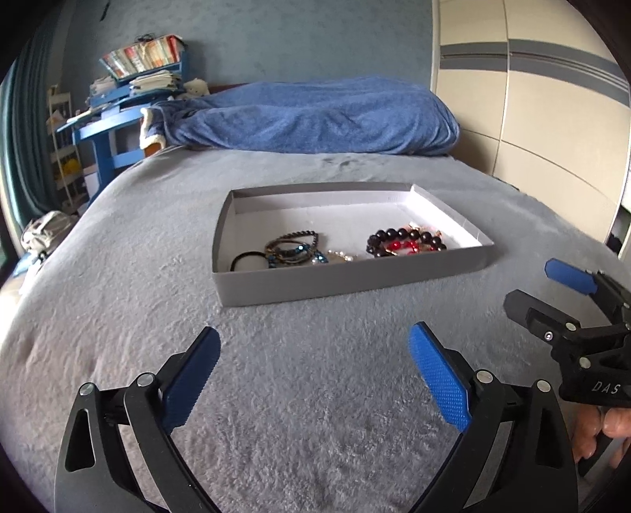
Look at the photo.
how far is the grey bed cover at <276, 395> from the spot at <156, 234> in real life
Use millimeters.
274

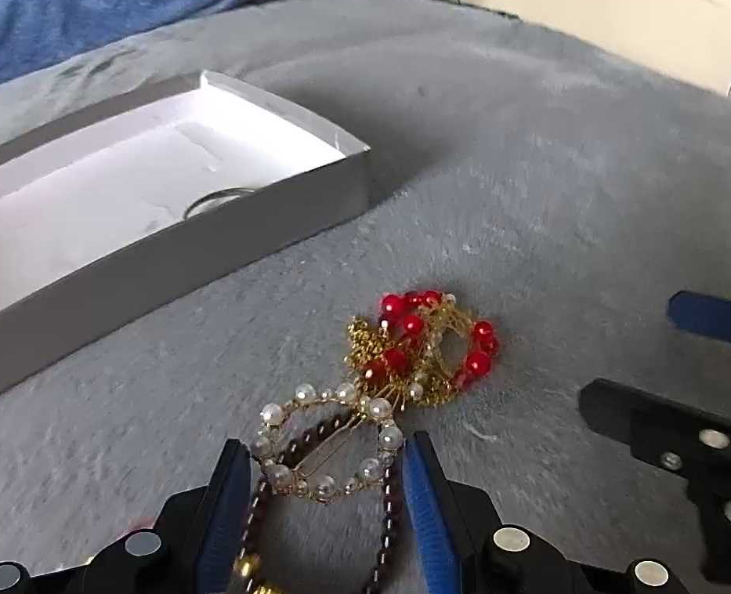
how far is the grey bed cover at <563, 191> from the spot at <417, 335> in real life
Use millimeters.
170

